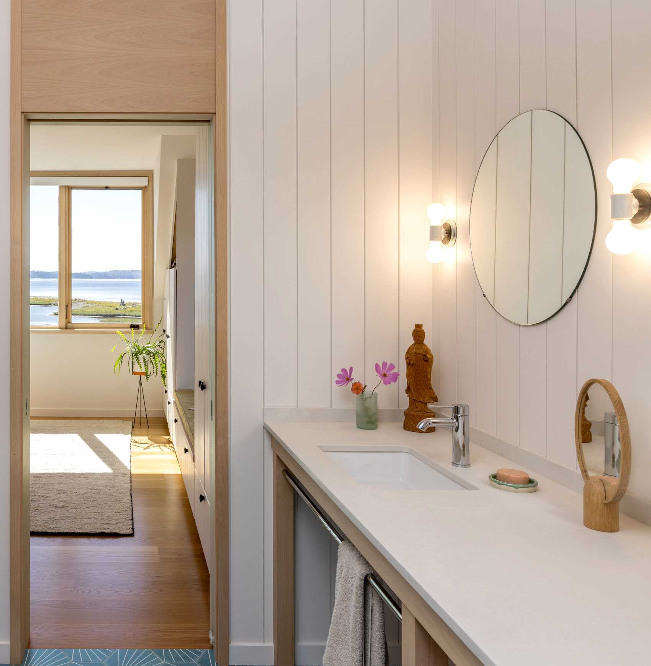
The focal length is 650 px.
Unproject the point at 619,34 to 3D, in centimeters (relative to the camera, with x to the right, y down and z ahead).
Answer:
(62, -63, 137)

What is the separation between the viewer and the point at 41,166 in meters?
6.50

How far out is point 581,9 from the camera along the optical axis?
149 centimetres

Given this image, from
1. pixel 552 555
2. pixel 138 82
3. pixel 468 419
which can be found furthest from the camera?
pixel 138 82

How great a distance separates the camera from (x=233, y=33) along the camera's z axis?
2.33 meters

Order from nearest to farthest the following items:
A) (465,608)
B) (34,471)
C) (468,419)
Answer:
(465,608)
(468,419)
(34,471)

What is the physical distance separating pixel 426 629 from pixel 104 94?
2069mm

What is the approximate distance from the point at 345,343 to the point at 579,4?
4.34ft

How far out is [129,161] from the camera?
248 inches

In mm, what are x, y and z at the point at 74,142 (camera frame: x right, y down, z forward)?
(-2141, -1628, 5492)

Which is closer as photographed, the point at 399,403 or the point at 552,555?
the point at 552,555

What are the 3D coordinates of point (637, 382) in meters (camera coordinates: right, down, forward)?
(0.63, 0.10, 1.33)

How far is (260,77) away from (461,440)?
4.88ft

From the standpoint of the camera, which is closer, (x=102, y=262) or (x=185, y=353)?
(x=185, y=353)

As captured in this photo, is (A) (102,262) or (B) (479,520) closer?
(B) (479,520)

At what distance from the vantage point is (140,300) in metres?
6.97

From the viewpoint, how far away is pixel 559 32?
158 centimetres

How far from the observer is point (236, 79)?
2.34 meters

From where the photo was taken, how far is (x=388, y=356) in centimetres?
244

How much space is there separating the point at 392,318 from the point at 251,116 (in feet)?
2.96

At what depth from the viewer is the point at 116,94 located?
231cm

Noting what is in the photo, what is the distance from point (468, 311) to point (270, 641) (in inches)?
54.6

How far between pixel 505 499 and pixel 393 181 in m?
1.34
